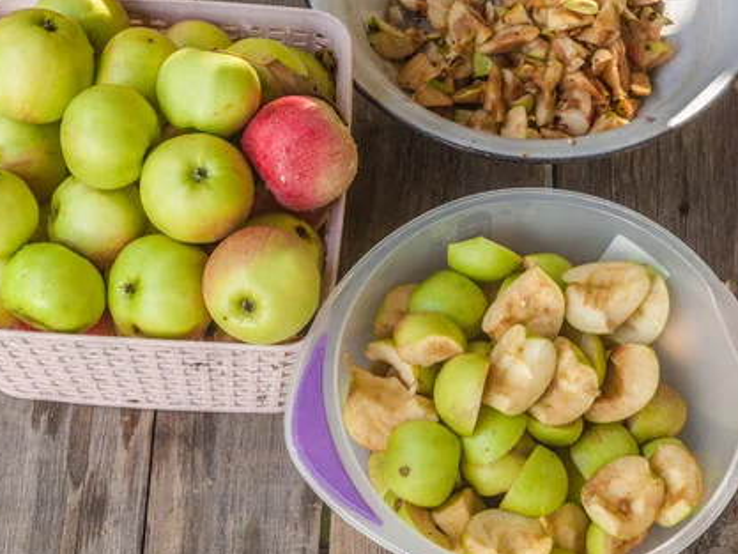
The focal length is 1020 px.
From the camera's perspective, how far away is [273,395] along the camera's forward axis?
3.58ft

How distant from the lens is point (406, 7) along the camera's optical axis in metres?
1.31

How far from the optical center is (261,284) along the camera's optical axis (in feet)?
2.89

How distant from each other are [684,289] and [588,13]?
0.37 m

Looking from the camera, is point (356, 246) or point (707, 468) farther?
point (356, 246)

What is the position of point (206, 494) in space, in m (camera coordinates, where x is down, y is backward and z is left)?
(0.24, -1.13, 0.18)

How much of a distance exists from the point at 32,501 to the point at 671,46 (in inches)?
36.4

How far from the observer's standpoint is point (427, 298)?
3.40 feet

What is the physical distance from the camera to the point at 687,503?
3.16 ft

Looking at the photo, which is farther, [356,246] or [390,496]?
[356,246]

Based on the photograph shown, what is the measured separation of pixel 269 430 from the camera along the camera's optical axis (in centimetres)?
115

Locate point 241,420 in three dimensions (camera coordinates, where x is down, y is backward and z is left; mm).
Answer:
(163, -1155, 145)

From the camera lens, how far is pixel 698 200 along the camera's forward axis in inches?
50.9

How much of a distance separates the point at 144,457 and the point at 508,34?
25.9 inches

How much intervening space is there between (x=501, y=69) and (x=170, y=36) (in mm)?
414

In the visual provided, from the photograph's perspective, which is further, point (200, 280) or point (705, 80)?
point (705, 80)

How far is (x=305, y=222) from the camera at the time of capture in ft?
3.22

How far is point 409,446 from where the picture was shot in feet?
3.13

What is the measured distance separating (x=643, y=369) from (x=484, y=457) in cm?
18

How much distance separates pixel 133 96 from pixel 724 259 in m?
0.76

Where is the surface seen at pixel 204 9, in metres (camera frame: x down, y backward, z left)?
(-0.29, -1.10, 0.18)
